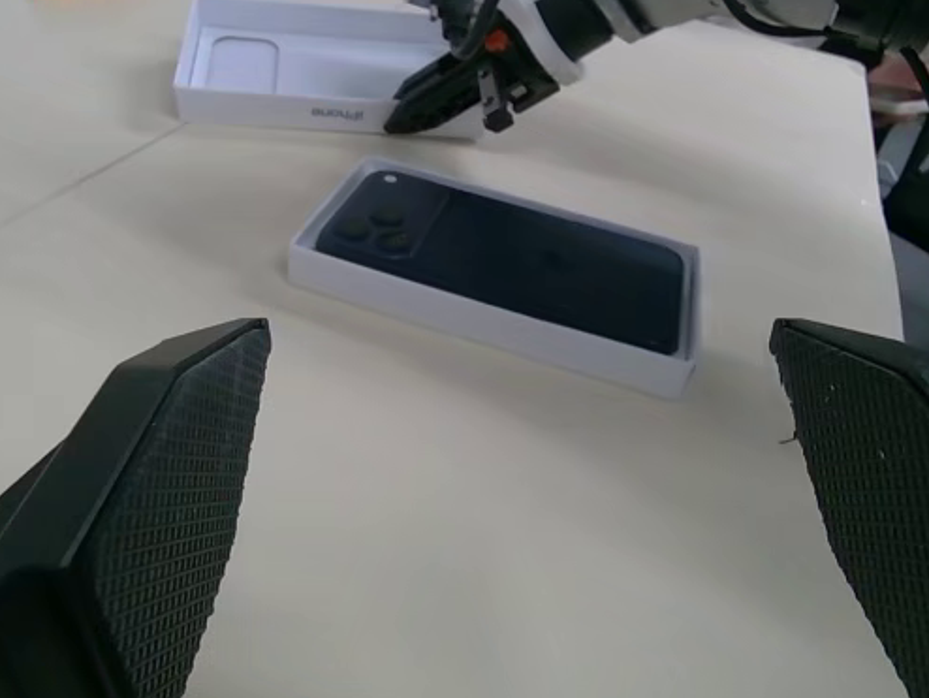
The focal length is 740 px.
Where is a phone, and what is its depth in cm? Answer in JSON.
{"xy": [399, 236], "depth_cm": 31.7}
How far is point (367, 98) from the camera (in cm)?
39.7
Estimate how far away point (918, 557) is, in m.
0.07
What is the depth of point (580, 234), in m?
0.34
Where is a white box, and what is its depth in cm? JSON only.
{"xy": [653, 373], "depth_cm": 28.0}
